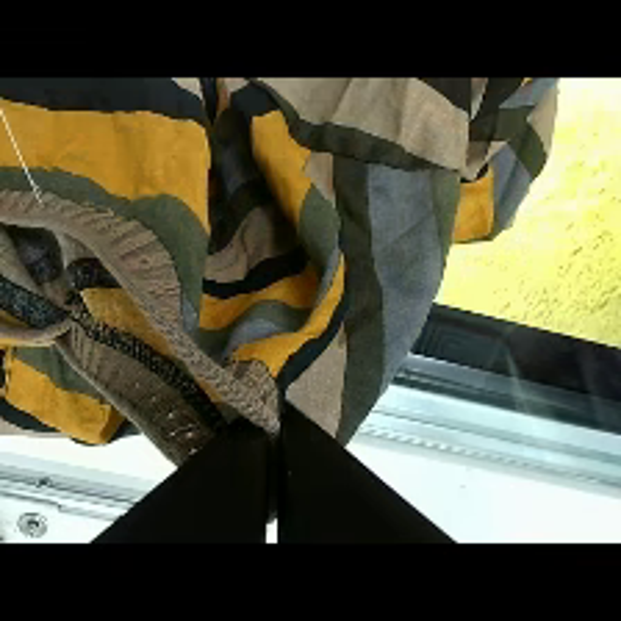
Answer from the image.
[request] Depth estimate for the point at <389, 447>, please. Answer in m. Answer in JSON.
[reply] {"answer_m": 0.432}
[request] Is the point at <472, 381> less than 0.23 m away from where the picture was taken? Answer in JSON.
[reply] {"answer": false}
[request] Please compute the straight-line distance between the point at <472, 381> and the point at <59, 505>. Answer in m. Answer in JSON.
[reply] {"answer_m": 0.300}
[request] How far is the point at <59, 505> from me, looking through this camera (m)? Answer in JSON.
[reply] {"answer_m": 0.455}
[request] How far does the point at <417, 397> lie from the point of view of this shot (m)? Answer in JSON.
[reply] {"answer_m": 0.422}
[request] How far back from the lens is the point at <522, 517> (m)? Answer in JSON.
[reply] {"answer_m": 0.457}
